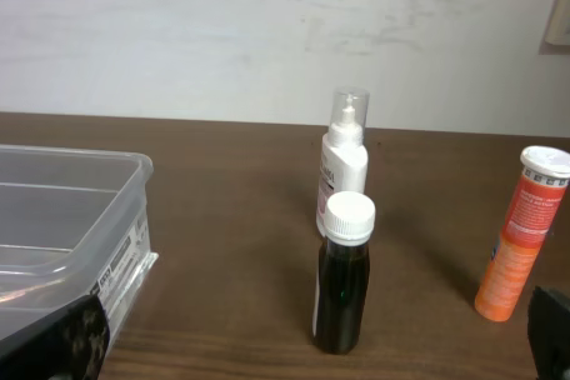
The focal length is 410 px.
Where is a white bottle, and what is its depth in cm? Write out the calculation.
Pixel: (345, 156)
Edges: (322, 160), (367, 164)
Span in the image = √((367 − 322)² + (164 − 160)²) = 45 px
Real span ≈ 3.9 cm
Depth = focal length × real span ÷ span in the image = 410 × 3.9 ÷ 45 = 35.5 cm
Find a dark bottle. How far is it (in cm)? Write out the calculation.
Pixel: (343, 283)
Edges: (318, 270), (368, 275)
Span in the image = √((368 − 318)² + (275 − 270)²) = 50 px
Real span ≈ 3.1 cm
Depth = focal length × real span ÷ span in the image = 410 × 3.1 ÷ 50 = 25.4 cm
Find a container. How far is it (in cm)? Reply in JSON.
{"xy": [550, 169], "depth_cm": 24.5}
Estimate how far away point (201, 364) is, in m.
0.269
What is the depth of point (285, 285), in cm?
33.4
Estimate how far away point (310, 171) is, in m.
0.503
